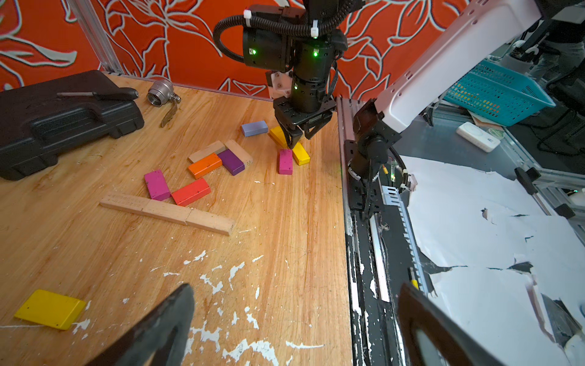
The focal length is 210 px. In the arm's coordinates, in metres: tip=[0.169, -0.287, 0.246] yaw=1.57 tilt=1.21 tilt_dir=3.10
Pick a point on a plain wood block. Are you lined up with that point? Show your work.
Plain wood block: pixel (214, 148)
Going straight down, the gripper lands at: (280, 346)
Error right in the picture: about -0.161 m
Error up in the picture: about 0.326 m
Picture right, in the arm's axes = (cos(yaw), sin(yaw)) = (cos(1.57), sin(1.57)) = (0.001, 1.000)
Picture up, in the arm's axes = (-sin(yaw), cos(yaw)) = (-1.000, 0.001)
Move = error right * picture right + error up * picture up = -0.161 * (0.001, 1.000) + 0.326 * (-1.000, 0.001) = (-0.326, -0.161) m
Goal = tip + move = (0.169, -0.287) + (-0.326, -0.161) = (-0.157, -0.448) m
Distance to move = sqrt((-0.326)^2 + (-0.161)^2) = 0.364 m
Lined up (within 0.02 m)? 0.364 >= 0.02, so no
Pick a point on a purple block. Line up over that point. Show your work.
Purple block: pixel (157, 186)
Going straight down, the gripper lands at: (280, 346)
Error right in the picture: about -0.236 m
Error up in the picture: about 0.216 m
Picture right, in the arm's axes = (cos(yaw), sin(yaw)) = (cos(1.57), sin(1.57)) = (0.001, 1.000)
Picture up, in the arm's axes = (-sin(yaw), cos(yaw)) = (-1.000, 0.001)
Move = error right * picture right + error up * picture up = -0.236 * (0.001, 1.000) + 0.216 * (-1.000, 0.001) = (-0.216, -0.236) m
Goal = tip + move = (0.169, -0.287) + (-0.216, -0.236) = (-0.047, -0.523) m
Distance to move = sqrt((-0.216)^2 + (-0.236)^2) = 0.320 m
Already lined up (within 0.02 m)? 0.320 >= 0.02, so no
